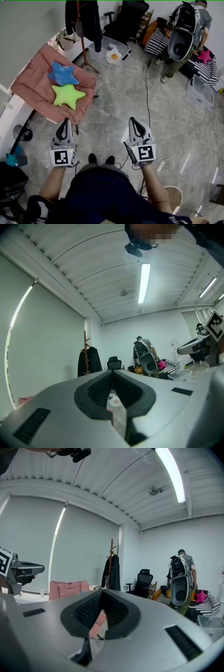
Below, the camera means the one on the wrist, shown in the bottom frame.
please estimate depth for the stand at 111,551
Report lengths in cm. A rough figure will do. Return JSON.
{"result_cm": 135}
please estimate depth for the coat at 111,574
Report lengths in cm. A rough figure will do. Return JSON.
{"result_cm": 113}
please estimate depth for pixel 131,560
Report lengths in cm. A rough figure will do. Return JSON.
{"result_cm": 235}
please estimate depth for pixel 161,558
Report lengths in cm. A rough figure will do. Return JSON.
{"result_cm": 217}
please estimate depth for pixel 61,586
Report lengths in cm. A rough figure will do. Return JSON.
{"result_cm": 87}
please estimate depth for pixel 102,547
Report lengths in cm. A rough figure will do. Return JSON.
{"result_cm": 185}
